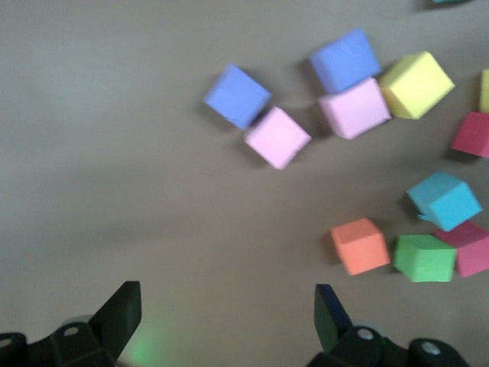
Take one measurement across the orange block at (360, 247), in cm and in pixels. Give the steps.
Real size ≈ 8.0 cm
Opposite edges: (352, 222), (368, 269)
Size in pixels = √((368 − 352)² + (269 − 222)²) = 50 px
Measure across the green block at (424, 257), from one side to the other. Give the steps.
Real size ≈ 7.7 cm
Opposite edges: (424, 235), (424, 280)
Size in pixels = 280 − 235 = 45 px
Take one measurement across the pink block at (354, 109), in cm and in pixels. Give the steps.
Real size ≈ 6.1 cm
Opposite edges: (347, 90), (364, 132)
Size in pixels = √((364 − 347)² + (132 − 90)²) = 45 px
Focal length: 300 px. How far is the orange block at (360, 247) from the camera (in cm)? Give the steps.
Depth = focal length × real size / size in pixels = 300 × 8.0 / 50 = 48.0 cm
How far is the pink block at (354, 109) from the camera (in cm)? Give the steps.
Depth = focal length × real size / size in pixels = 300 × 6.1 / 45 = 40.7 cm
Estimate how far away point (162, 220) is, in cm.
49.6
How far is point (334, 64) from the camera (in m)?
0.375
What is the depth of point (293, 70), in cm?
43.0
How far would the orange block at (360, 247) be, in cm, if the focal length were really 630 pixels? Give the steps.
Depth = focal length × real size / size in pixels = 630 × 8.0 / 50 = 100.8 cm
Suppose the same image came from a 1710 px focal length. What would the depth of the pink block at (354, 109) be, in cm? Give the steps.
Depth = focal length × real size / size in pixels = 1710 × 6.1 / 45 = 231.8 cm
